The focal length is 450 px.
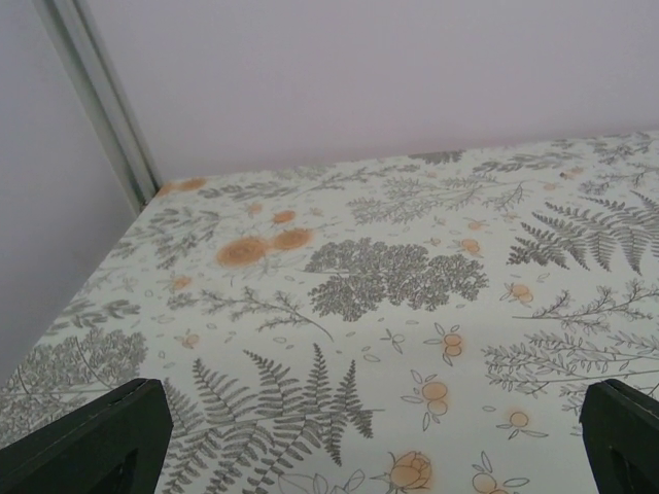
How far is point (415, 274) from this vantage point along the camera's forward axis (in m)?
0.306

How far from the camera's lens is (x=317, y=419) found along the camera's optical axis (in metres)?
0.227

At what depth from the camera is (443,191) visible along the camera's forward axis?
391 millimetres

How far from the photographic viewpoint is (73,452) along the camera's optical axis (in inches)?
2.81

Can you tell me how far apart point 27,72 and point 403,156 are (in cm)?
33.9

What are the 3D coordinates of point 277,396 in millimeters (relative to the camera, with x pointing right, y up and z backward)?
(-27, -81, -243)

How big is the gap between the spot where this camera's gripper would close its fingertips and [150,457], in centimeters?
4.8

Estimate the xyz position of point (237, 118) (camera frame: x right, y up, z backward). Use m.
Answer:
(-0.095, 0.134, -0.476)

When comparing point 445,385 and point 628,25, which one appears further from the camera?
point 628,25

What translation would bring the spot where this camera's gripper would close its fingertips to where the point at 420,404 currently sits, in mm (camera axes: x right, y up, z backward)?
(36, -46, -127)

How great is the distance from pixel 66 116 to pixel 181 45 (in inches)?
4.88

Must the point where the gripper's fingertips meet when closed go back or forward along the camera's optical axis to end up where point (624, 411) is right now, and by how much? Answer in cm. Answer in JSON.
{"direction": "back", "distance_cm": 1.9}

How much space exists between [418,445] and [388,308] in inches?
3.73

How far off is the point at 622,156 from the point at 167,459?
43.3cm

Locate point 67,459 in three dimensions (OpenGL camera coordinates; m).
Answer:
(-0.039, -0.032, -0.070)

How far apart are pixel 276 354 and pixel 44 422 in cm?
13.0

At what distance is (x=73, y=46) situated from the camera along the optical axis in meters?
0.429

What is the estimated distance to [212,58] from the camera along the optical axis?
442 millimetres

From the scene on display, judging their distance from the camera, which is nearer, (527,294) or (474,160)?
(527,294)

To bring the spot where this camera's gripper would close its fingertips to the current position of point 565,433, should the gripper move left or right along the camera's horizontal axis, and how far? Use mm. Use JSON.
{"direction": "right", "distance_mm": 99}

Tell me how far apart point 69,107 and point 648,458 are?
1.615 ft

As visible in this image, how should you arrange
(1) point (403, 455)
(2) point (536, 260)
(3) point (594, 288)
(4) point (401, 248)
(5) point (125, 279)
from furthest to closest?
(5) point (125, 279) → (4) point (401, 248) → (2) point (536, 260) → (3) point (594, 288) → (1) point (403, 455)

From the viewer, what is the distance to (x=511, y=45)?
1.323 ft

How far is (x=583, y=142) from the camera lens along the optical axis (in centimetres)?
42.7

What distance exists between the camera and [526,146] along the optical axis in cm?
43.8

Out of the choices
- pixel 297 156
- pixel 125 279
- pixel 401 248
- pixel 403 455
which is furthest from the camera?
pixel 297 156
